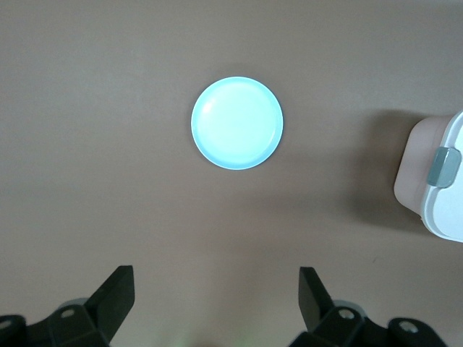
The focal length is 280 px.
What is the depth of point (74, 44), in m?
0.549
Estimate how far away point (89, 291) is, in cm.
65.3
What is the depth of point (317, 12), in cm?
54.7
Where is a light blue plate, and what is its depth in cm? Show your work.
Location: (236, 118)
Edges: (236, 76), (236, 169)
Apparent size = 169 - 76 = 93 px
Real size ≈ 18.6 cm
Depth = focal length * real size / apparent size = 280 * 18.6 / 93 = 56.0 cm
